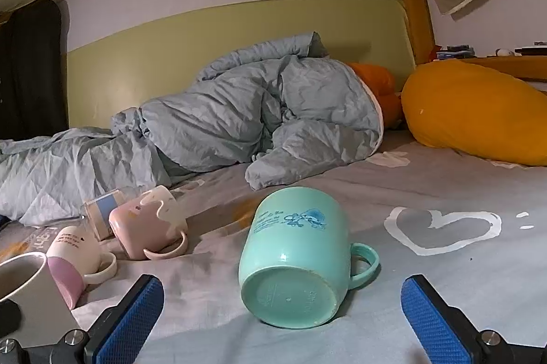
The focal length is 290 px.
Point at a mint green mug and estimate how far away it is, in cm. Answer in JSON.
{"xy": [295, 262], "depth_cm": 17.7}
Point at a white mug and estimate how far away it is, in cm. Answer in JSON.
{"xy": [76, 261], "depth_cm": 27.4}
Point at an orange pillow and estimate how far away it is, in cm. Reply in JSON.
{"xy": [374, 77], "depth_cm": 78.5}
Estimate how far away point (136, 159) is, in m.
0.604
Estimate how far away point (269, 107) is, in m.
0.754
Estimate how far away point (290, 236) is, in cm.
19.2
